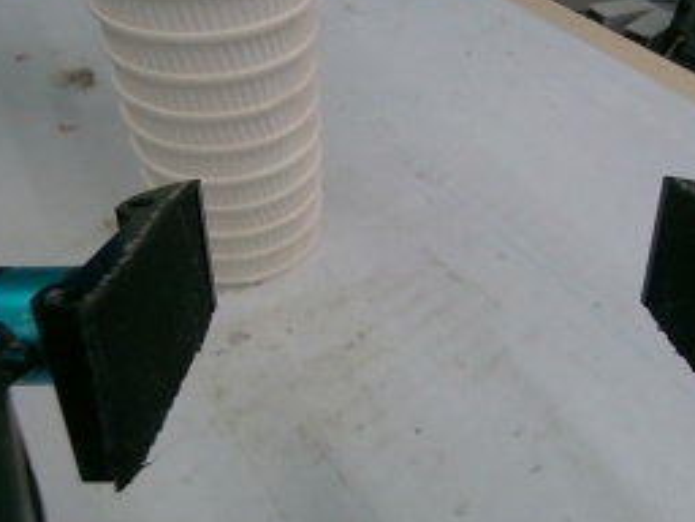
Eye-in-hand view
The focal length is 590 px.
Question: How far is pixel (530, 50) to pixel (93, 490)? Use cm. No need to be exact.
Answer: Roughly 39 centimetres

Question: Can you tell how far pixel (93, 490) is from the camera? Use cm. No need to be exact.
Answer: Roughly 21 centimetres

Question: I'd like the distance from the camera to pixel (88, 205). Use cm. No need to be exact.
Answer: Roughly 31 centimetres

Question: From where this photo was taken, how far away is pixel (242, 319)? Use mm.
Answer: Roughly 257 millimetres

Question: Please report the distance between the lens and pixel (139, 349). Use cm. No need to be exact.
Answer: Roughly 8 centimetres

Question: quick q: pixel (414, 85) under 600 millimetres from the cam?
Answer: Yes

